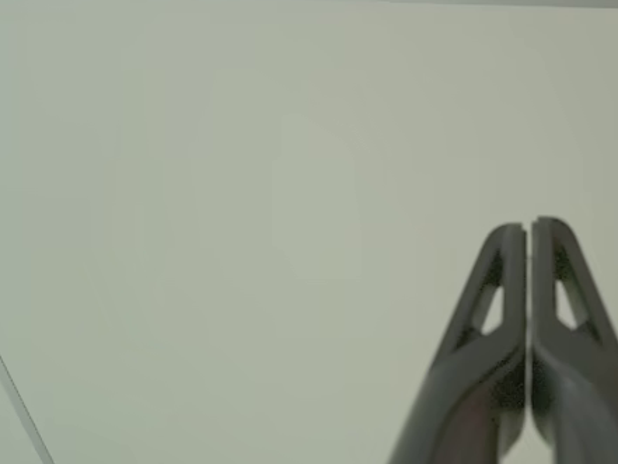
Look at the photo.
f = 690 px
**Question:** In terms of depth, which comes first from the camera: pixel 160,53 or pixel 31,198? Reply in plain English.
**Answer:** For pixel 160,53 versus pixel 31,198, closer to the camera is pixel 160,53.

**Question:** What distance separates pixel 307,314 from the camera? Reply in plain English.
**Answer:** From the viewpoint of this photo, pixel 307,314 is 756 millimeters away.

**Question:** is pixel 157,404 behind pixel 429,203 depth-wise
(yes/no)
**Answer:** yes

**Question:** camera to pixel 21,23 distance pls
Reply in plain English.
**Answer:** The distance from the camera to pixel 21,23 is 665 millimeters.

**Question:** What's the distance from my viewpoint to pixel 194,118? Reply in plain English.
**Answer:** Looking through the camera, pixel 194,118 is about 664 millimeters away.

